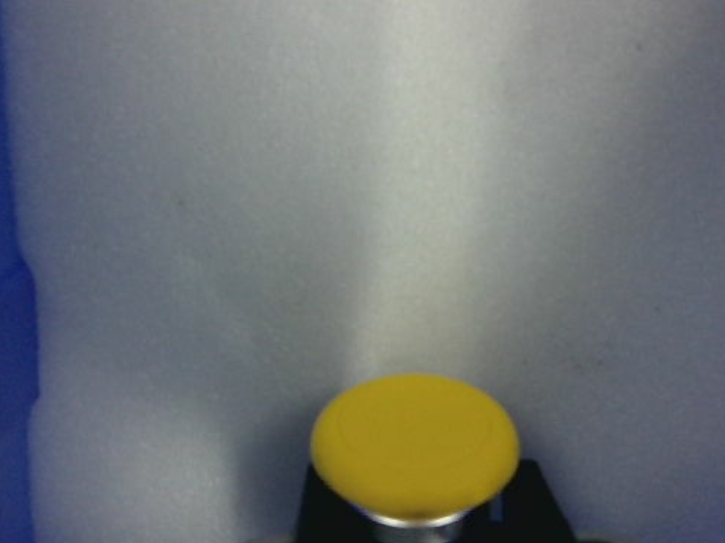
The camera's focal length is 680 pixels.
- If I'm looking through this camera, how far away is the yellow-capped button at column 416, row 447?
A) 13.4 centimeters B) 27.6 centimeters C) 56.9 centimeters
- A
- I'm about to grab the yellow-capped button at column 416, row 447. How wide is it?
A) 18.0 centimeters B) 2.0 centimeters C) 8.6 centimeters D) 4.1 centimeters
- D
